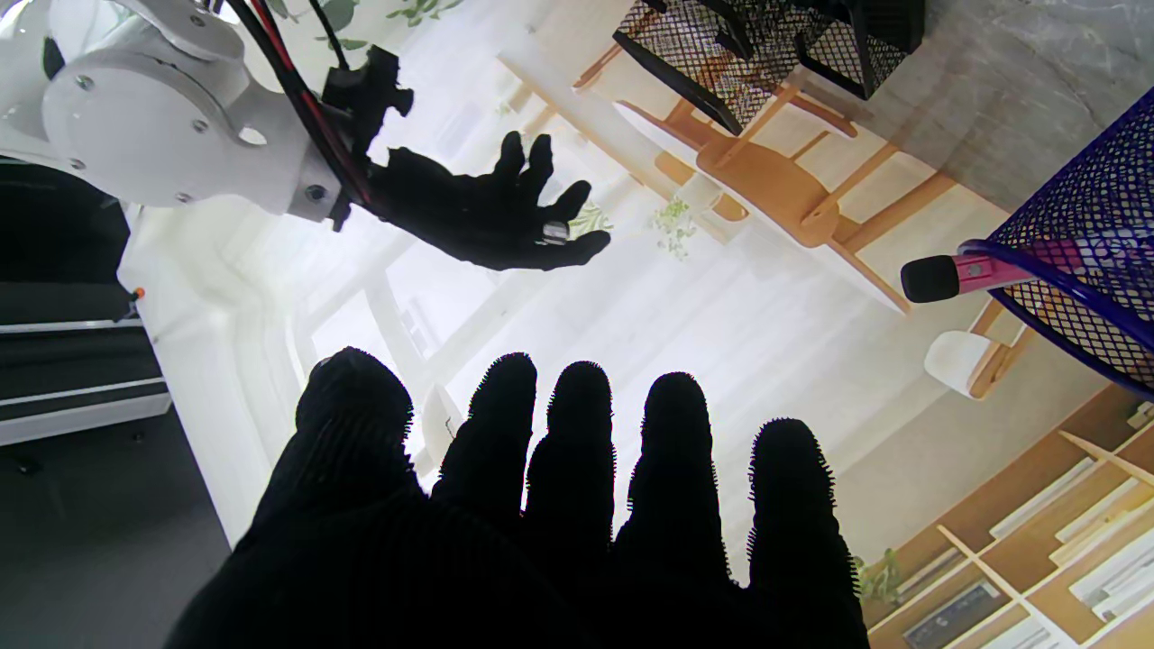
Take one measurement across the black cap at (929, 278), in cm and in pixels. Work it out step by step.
True size ≈ 1.7 cm
Opposite edges: (926, 257), (934, 301)
Apparent size = √((934 − 926)² + (301 − 257)²) = 45 px
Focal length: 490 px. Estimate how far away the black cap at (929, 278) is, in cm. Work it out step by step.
Depth = focal length × true size / apparent size = 490 × 1.7 / 45 = 18.5 cm
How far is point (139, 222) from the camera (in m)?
1.124
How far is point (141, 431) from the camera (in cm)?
272.0
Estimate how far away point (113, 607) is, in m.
2.157
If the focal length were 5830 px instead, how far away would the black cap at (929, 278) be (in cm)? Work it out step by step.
Depth = focal length × true size / apparent size = 5830 × 1.7 / 45 = 220.2 cm
